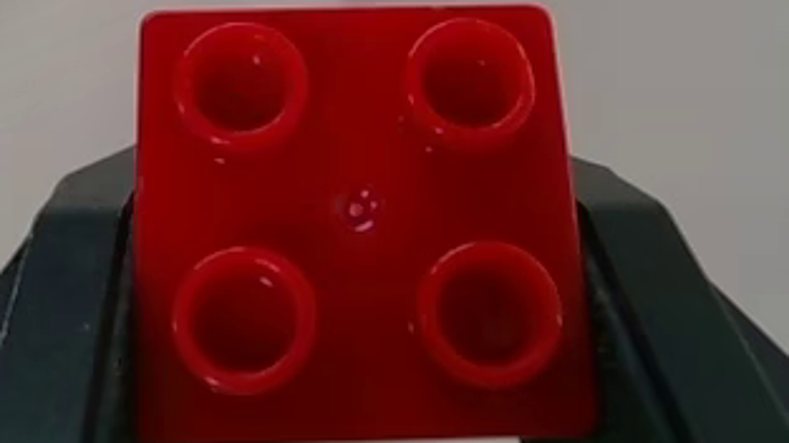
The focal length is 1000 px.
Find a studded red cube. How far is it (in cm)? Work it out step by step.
Position in the image: (359, 245)
Edges: (135, 229), (573, 218)
Size in the image = √((573 − 135)² + (229 − 218)²) = 438 px
Real size ≈ 3.2 cm
Depth = focal length × real size ÷ size in the image = 1000 × 3.2 ÷ 438 = 7.3 cm
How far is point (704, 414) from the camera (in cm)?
6.1
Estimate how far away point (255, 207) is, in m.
0.07
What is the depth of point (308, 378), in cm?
7.0
